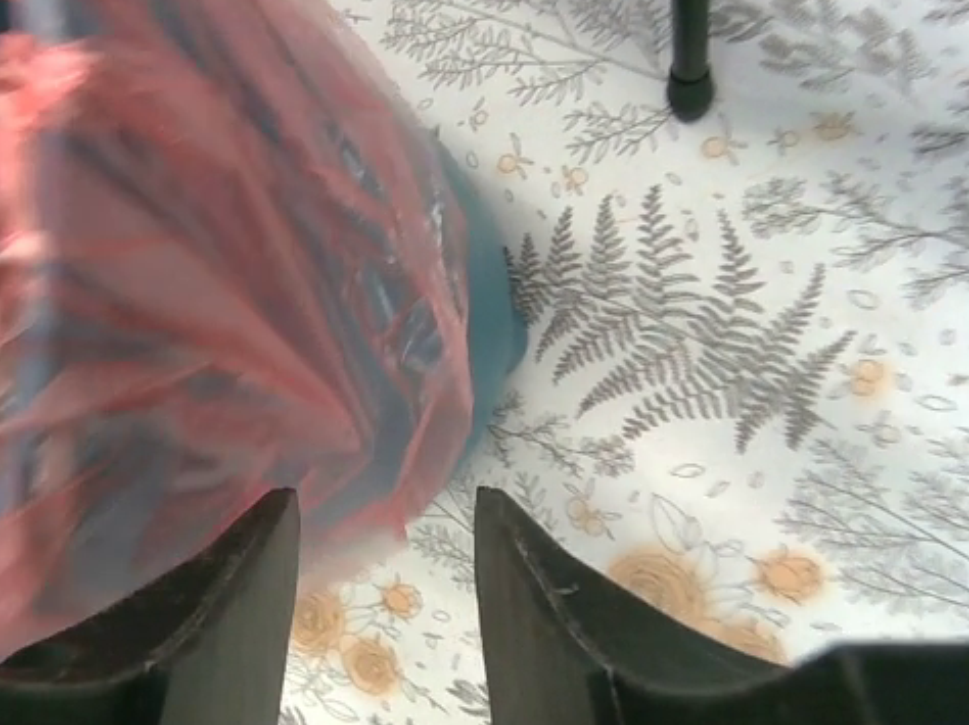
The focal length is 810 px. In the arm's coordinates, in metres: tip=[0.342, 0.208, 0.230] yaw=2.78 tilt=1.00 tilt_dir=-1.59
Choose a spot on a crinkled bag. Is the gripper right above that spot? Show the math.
Crinkled bag: at (113, 260)
Spot straight below the gripper: (631, 465)
Error right in the picture ≈ -0.012 m
Error up in the picture ≈ 0.037 m
Picture right, in the arm's axes = (cos(yaw), sin(yaw)) = (cos(2.78), sin(2.78)) = (-0.935, 0.354)
Picture up, in the arm's axes = (-sin(yaw), cos(yaw)) = (-0.354, -0.935)
Move = error right × picture right + error up × picture up = -0.012 × (-0.935, 0.354) + 0.037 × (-0.354, -0.935) = (-0.002, -0.039) m
Target = tip + move = (0.342, 0.208) + (-0.002, -0.039) = (0.340, 0.169) m
Distance to move = √((-0.002)² + (-0.039)²) = 0.039 m
Lined up (within 0.02 m)? 0.039 ≥ 0.02, so no
